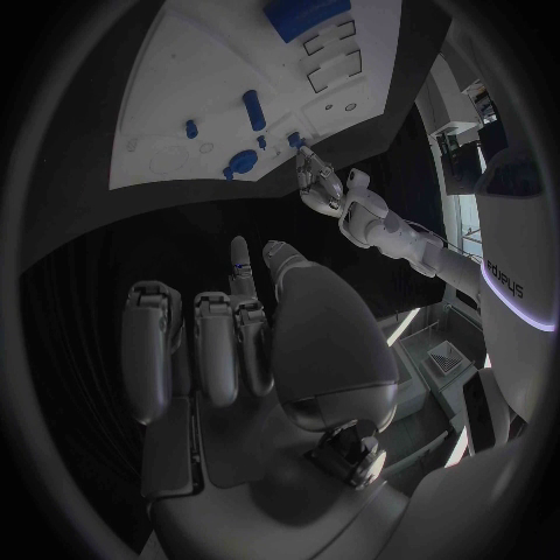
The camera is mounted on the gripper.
Input: Which lies at a shorter distance from the camera: point (216, 166) or point (167, 140)? Reply in plain English.
Output: Point (167, 140) is closer.
Input: From the camera's viewpoint, is point (148, 186) closer in than point (233, 120)? Answer yes or no.
Output: No.
Input: which is nearer, point (379, 123) or point (382, 141)
Reply in plain English.
Output: Point (379, 123) is closer.
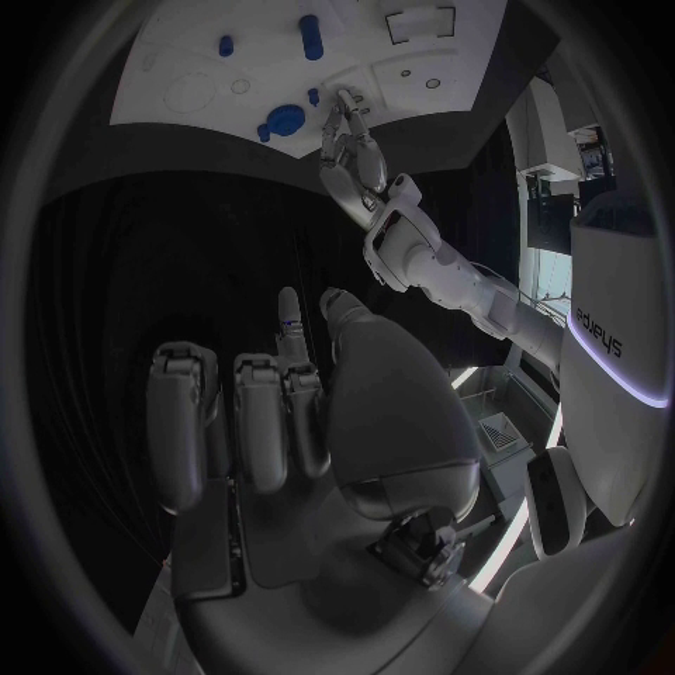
Input: Which lies at a shorter distance from the camera: point (411, 153) or point (421, 135)? Reply in plain English.
Output: Point (421, 135) is closer.
Input: From the camera's viewpoint, is point (483, 409) closer in than point (456, 359)? Answer yes or no.
Output: No.
Input: which is nearer, point (265, 163) or point (267, 173)
Reply in plain English.
Output: Point (265, 163) is closer.
